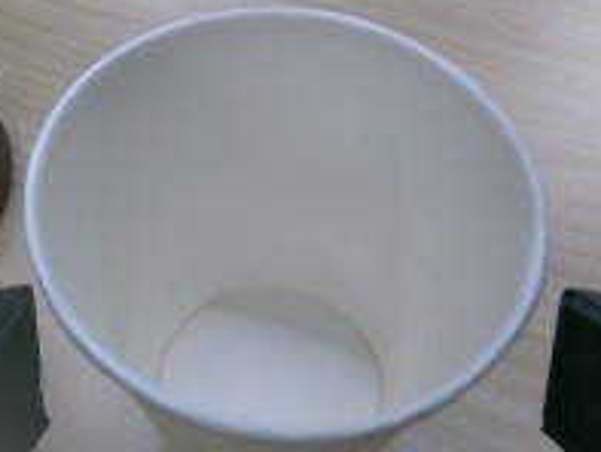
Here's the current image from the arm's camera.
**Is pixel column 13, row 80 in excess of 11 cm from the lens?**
yes

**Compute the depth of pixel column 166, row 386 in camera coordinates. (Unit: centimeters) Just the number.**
15.6

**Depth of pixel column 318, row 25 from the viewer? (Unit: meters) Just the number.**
0.116

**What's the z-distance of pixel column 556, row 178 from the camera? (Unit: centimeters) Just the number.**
20.3

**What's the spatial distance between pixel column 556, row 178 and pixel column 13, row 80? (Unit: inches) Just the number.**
6.8

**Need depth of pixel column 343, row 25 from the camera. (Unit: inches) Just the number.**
4.5

